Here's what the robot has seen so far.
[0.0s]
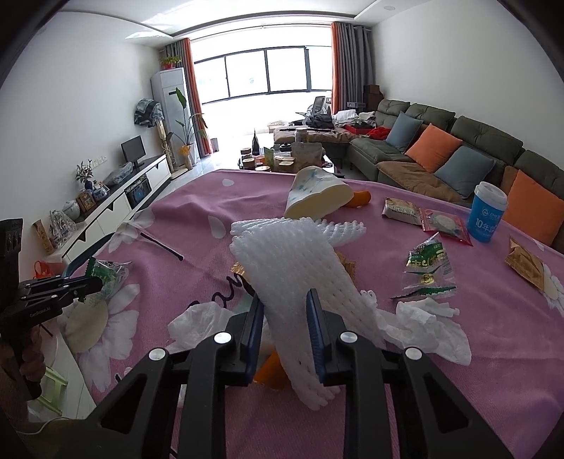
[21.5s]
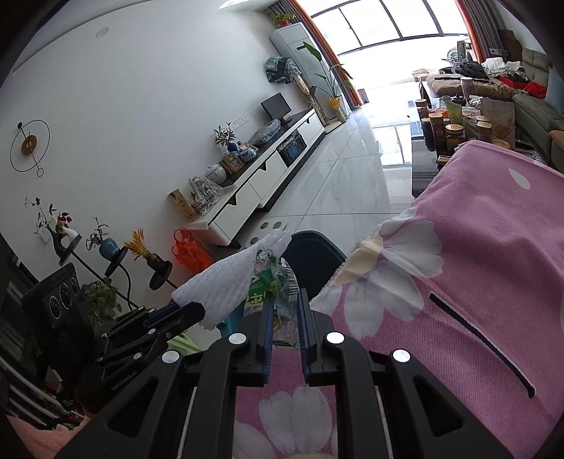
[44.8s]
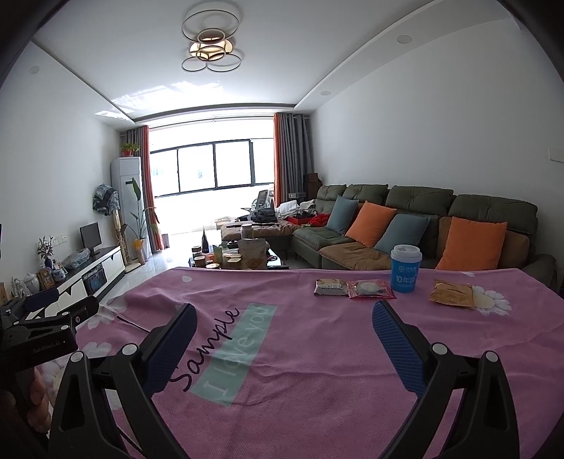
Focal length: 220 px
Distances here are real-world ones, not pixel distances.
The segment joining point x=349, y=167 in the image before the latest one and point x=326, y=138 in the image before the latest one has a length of 1048mm.
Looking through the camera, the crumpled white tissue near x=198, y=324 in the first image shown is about 156mm away.
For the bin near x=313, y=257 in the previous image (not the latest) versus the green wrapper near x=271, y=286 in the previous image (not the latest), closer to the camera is the green wrapper.
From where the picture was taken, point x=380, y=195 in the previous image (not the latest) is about 1338mm away.
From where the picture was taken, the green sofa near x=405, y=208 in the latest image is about 1640mm away.
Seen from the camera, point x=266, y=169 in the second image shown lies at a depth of 1832mm.
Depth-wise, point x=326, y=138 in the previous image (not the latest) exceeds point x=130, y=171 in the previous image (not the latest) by 1269mm.
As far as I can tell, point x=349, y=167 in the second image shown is 1757mm from the camera.
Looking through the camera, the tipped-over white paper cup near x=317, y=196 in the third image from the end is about 247mm away.
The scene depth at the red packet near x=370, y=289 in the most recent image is 360mm.
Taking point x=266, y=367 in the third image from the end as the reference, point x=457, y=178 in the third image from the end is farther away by 922mm.
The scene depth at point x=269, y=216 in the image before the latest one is 1816mm.
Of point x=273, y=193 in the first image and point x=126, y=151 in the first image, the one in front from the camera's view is point x=273, y=193 in the first image.
